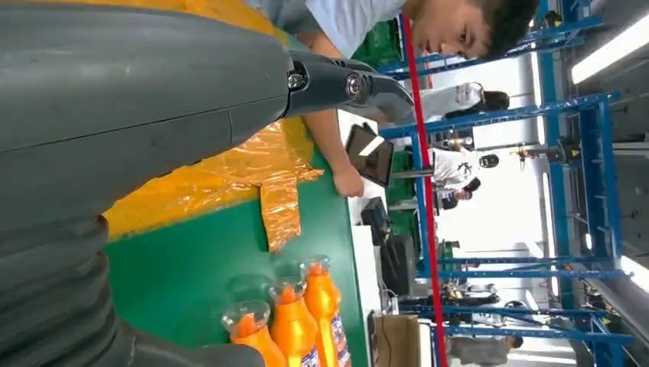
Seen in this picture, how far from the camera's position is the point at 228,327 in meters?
0.413
